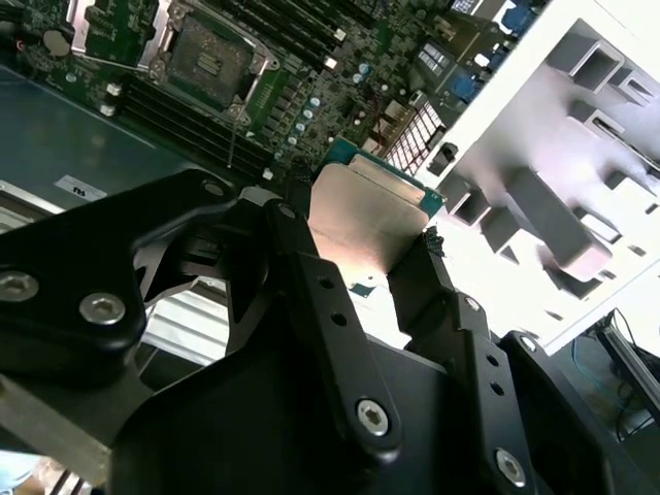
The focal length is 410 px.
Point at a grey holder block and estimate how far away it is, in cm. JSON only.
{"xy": [590, 61], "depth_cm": 32.8}
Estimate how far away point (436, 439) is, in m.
0.072
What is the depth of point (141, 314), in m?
0.066
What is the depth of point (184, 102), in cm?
36.0
